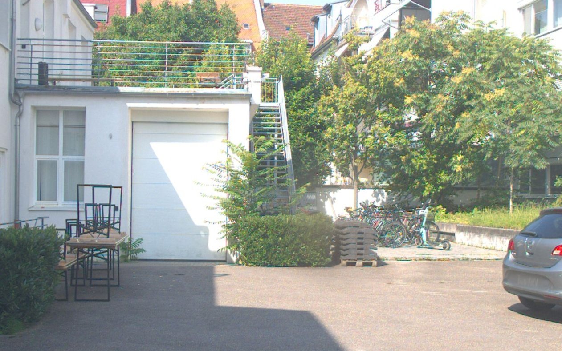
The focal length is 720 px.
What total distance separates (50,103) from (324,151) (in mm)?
13850

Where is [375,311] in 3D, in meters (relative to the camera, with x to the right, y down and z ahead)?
(1.25, 1.72, 9.53)

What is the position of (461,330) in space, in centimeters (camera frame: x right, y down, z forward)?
(207, 171, 836)

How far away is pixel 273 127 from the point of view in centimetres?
2481

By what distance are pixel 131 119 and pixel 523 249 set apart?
1094 centimetres

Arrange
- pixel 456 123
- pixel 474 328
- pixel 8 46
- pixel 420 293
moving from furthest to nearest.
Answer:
1. pixel 456 123
2. pixel 8 46
3. pixel 420 293
4. pixel 474 328

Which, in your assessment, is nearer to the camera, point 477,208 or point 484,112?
point 484,112

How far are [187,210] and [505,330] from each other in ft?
35.6

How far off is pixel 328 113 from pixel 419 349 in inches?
724

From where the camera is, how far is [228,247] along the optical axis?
17022mm

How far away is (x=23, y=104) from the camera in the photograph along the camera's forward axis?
1710 centimetres

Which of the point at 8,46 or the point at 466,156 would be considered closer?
the point at 8,46

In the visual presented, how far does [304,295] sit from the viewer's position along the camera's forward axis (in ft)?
36.7

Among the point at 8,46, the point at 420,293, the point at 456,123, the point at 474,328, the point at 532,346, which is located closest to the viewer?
the point at 532,346

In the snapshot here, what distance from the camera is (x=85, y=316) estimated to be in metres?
8.62

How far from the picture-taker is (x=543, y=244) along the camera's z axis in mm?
9285

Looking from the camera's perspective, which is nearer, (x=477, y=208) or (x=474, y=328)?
(x=474, y=328)

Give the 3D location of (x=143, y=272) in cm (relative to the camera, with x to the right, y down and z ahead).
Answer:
(-264, 179, 1367)

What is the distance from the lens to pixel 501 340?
7949 millimetres

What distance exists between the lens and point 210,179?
18.3 meters

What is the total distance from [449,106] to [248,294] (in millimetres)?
14897

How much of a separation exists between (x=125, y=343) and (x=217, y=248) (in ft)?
36.7

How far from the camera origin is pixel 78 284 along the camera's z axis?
11.6m
